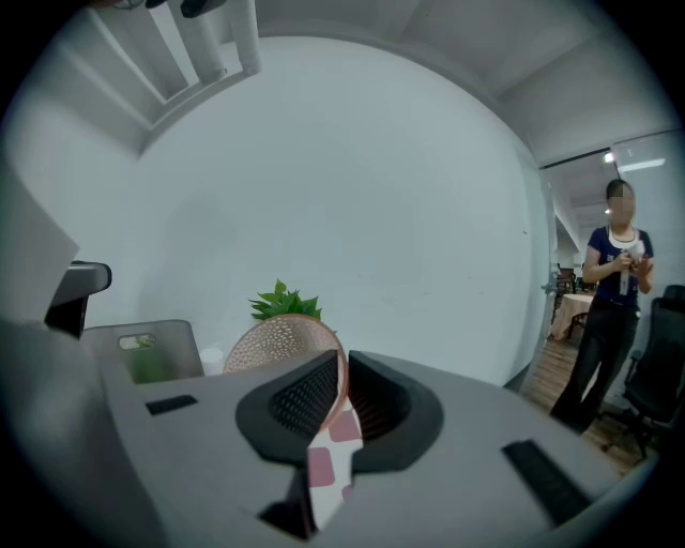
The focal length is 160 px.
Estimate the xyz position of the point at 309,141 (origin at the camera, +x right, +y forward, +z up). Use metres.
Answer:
(-0.116, 0.458, 0.440)

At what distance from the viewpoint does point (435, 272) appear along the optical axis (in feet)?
1.918

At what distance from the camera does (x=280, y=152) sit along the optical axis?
44.1cm

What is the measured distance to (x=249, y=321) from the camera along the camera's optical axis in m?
0.450

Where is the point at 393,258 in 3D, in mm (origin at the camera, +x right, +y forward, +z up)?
(170, 542, 43)

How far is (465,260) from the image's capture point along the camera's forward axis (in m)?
0.621

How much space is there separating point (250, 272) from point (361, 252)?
0.348 meters

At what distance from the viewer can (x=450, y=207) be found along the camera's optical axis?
1.935 feet

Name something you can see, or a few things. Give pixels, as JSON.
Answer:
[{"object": "black office chair", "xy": [659, 369]}, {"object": "person", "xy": [617, 289]}]

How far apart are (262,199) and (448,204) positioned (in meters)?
0.713

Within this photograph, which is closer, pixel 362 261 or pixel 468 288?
pixel 362 261

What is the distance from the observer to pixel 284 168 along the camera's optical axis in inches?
17.65

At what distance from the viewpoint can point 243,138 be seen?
40.8 cm

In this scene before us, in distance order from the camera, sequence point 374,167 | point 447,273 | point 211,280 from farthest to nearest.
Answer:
point 447,273 > point 374,167 > point 211,280

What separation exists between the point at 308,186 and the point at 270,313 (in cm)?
38.7

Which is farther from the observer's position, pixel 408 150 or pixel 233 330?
pixel 408 150

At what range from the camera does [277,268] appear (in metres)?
0.463

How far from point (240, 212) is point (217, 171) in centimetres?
17.9
